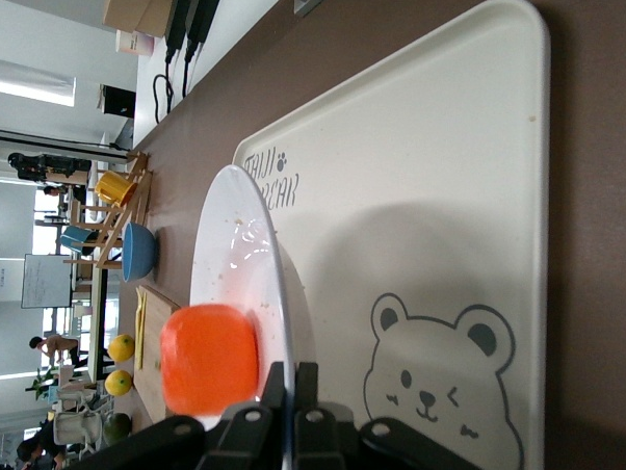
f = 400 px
**What is the depth value of the plate seen at (242, 251)?**
approx. 24.6 cm

**In this picture, how far from the camera is the surface at (332, 30)?**
approx. 34.9 cm

**How far back from the lens is the tray seen at (435, 198)?**
approx. 23.6 cm

